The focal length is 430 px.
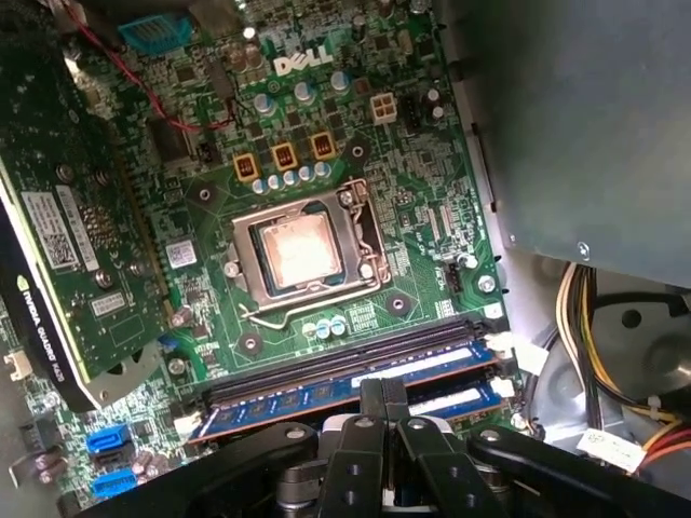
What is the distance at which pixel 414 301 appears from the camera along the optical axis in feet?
0.680

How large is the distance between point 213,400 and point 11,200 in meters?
0.120

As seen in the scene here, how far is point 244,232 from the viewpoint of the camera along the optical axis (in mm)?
199

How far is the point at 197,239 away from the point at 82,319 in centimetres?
7.1

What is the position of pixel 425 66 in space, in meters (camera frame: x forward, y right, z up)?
(0.194, 0.036, 0.090)

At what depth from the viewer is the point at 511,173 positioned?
18.1 cm

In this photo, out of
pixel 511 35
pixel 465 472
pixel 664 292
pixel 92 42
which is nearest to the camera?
pixel 465 472

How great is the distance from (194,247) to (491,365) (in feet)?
0.492

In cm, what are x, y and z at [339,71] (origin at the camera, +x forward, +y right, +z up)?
(18.6, -0.3, 8.4)

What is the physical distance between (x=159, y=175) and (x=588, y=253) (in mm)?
183

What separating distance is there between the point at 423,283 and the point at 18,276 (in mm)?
159

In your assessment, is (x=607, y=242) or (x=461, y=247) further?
(x=461, y=247)

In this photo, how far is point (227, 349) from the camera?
0.211 metres

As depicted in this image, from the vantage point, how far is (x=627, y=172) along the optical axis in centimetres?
10.6

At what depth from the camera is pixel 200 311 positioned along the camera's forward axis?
208 mm

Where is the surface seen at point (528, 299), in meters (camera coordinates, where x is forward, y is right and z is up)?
(0.216, 0.093, -0.018)

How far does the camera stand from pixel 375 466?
9.3cm

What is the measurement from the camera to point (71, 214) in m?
0.152

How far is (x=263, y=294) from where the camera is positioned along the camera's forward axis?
0.202 m

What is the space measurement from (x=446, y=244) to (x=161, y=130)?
0.144 metres

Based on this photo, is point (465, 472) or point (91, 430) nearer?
point (465, 472)

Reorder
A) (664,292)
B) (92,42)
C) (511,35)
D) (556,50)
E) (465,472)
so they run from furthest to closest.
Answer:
1. (664,292)
2. (92,42)
3. (511,35)
4. (556,50)
5. (465,472)

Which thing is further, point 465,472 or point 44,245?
point 44,245
